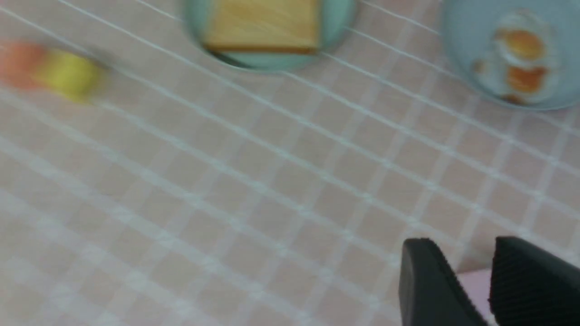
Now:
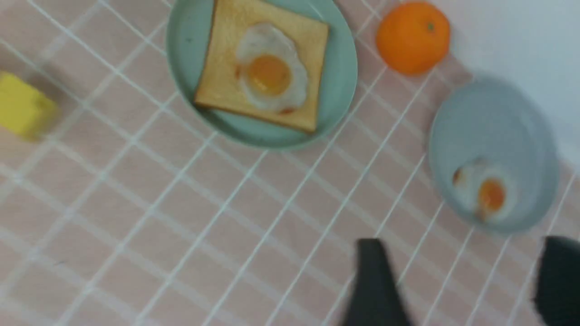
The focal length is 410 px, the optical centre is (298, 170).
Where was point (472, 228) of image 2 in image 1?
[516, 112]
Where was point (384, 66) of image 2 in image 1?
out of view
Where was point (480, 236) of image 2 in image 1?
[525, 120]
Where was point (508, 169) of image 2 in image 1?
[544, 45]
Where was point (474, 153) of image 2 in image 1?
[497, 38]
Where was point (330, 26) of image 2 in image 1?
out of view
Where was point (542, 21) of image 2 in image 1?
out of view
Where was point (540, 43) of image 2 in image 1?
out of view
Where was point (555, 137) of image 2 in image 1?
out of view
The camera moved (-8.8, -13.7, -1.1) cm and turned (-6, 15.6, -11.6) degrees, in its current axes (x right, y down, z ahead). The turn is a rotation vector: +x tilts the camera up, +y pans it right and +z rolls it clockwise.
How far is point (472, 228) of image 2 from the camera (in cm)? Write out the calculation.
Same point in image 1: (516, 112)
Lens distortion: small
Without the rotation = (516, 112) rotated by (6, -15.6, 11.6) degrees = (401, 106)
Parallax in y = 106 - 228 = -122 px
Pixels from centre = 106 - 170 = -64 px
Depth = (focal length × move down - pixels from centre × move ahead) / parallax = (410 × (-13.7) - (-64) × (-1.1)) / (-122) = (-5617 - 70.4) / (-122) = -5687.4 / (-122) = 46.6 cm
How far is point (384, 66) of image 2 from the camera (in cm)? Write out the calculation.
Same point in image 1: out of view, so can't triangulate
Estimated depth ≈ 45.8 cm
